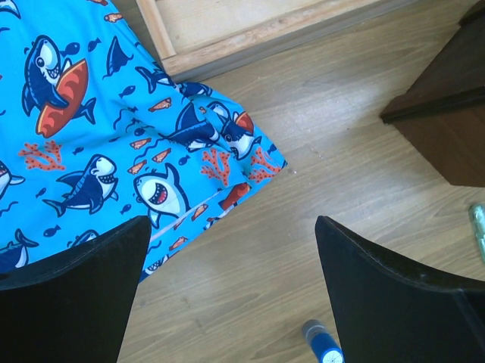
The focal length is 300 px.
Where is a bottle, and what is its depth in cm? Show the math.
Location: (323, 346)
Edges: (312, 349), (332, 337)
Span in pixels = sqrt((332 - 312)^2 + (349 - 337)^2) = 23 px
True span ≈ 2.6 cm
Distance = focal length * true span / span in pixels = 300 * 2.6 / 23 = 33.9 cm
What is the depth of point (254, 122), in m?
0.345
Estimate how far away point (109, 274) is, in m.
0.106
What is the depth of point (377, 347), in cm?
8.2
